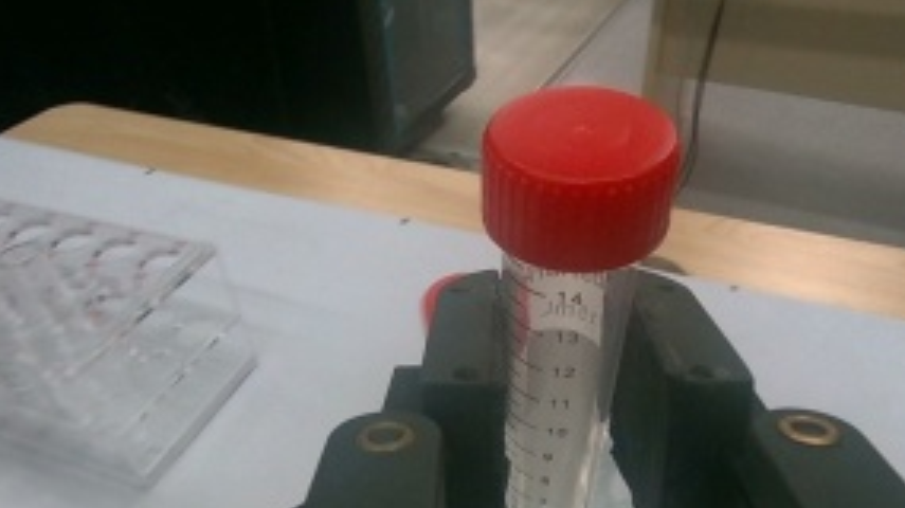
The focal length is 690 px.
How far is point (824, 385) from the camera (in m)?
0.327
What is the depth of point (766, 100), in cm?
220.4
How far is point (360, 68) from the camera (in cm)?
146.3
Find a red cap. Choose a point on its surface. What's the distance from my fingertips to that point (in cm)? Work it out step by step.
Where the fingertips would meet: pixel (562, 376), depth ≈ 11.2 cm
Red cap: pixel (579, 153), depth ≈ 5.9 cm
Forward = object depth - fingertip depth = 5.9 - 11.2 = -5.3 cm
Right of the fingertips ≈ -0.3 cm
Down from the fingertips ≈ -2.2 cm
Straight-line distance = sqrt(forward^2 + right^2 + down^2) = sqrt((-5.3)^2 + (-0.3)^2 + (-2.2)^2) = 5.7 cm
